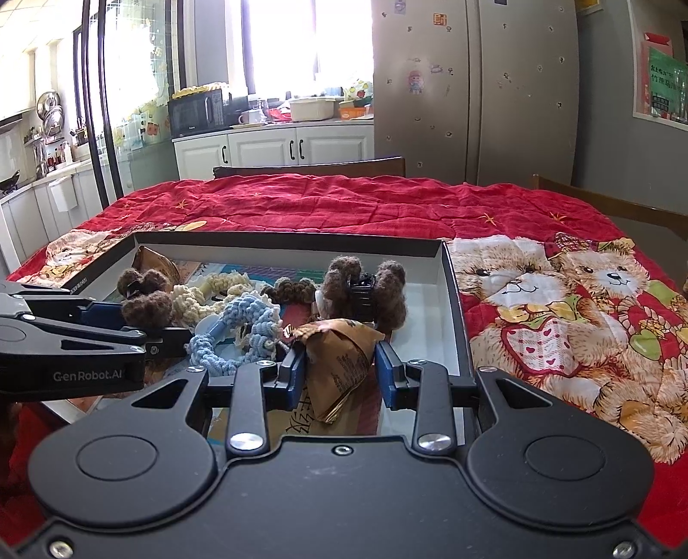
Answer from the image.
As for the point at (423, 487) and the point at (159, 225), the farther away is the point at (159, 225).
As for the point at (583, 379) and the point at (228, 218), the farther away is the point at (228, 218).
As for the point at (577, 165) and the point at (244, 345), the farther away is the point at (577, 165).
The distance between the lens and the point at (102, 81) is 116.7 cm.
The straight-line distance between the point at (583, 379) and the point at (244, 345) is 21.4 cm.
